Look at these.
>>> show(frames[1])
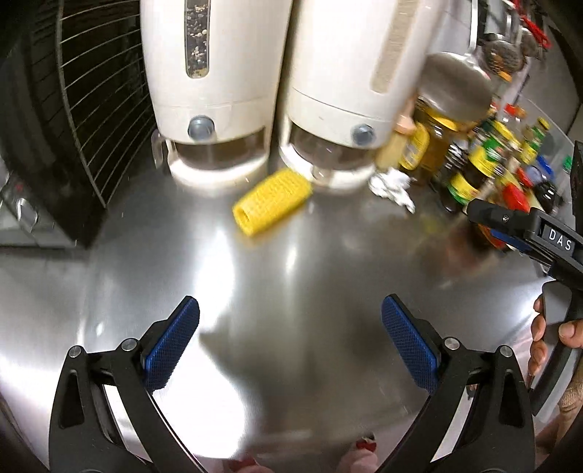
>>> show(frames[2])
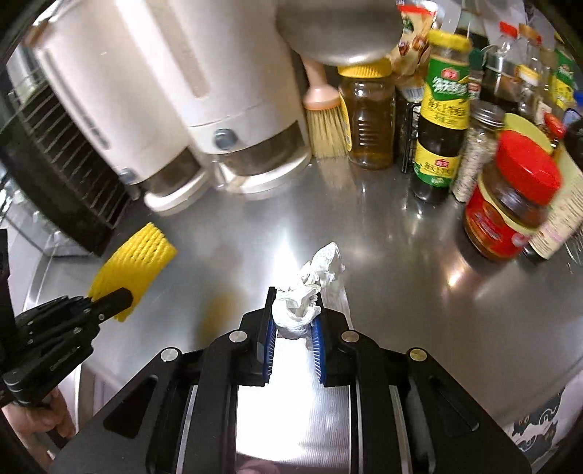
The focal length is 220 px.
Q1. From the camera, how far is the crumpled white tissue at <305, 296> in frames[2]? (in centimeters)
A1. 10.1 cm.

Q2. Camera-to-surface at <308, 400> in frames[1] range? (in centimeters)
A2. 15.5 cm.

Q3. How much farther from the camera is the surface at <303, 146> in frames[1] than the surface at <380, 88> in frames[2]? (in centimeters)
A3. 10.6 cm.

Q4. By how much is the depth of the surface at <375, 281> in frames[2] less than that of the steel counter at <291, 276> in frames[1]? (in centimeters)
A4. 2.9 cm.

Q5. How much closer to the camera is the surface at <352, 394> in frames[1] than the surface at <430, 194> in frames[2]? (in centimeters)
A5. 5.0 cm.

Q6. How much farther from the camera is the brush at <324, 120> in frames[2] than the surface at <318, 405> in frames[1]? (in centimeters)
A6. 10.2 cm.

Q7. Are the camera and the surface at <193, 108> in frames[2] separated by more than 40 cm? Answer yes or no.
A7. No.

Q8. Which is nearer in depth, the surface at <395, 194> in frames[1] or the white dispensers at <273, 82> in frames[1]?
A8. The white dispensers at <273, 82> in frames[1].

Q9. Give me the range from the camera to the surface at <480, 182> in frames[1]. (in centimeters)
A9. 25.6 cm.

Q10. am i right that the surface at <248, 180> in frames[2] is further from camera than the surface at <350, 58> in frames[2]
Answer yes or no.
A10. Yes.

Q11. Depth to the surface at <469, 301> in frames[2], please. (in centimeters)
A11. 15.3 cm.

